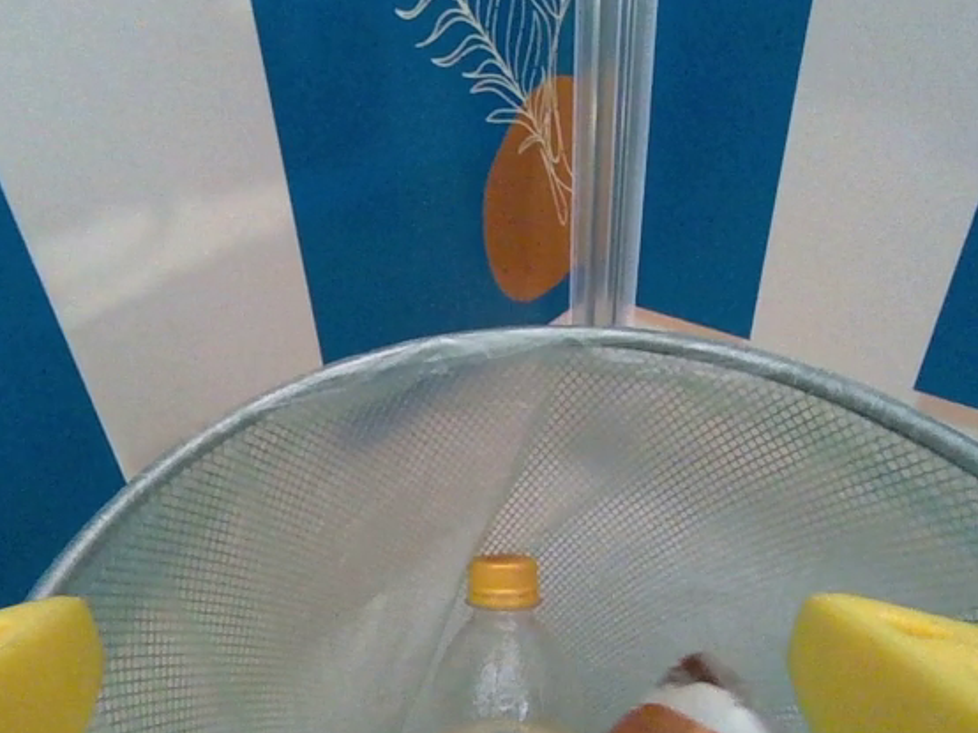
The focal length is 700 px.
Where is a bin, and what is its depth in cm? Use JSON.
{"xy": [398, 362], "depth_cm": 25.5}
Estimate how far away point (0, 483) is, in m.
0.293
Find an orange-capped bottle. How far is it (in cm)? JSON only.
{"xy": [502, 675], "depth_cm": 28.9}
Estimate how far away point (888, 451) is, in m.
0.201
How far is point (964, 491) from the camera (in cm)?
18.3
